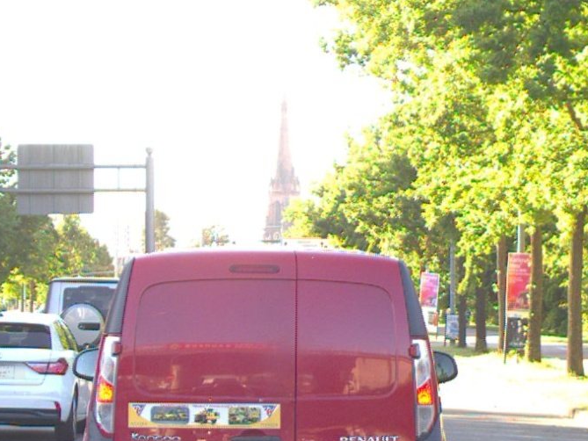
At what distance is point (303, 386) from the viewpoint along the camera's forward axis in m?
13.4

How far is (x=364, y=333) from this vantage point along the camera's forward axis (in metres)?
13.5

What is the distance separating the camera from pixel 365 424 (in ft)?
44.2

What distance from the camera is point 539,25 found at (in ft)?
132

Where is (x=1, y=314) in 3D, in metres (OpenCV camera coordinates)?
(-3.14, 1.00, 32.35)

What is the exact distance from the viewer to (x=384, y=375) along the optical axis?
44.3 feet

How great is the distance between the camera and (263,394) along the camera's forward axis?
13440mm

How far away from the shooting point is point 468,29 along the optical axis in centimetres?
4912

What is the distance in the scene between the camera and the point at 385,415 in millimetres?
13491

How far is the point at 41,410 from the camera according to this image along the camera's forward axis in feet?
105
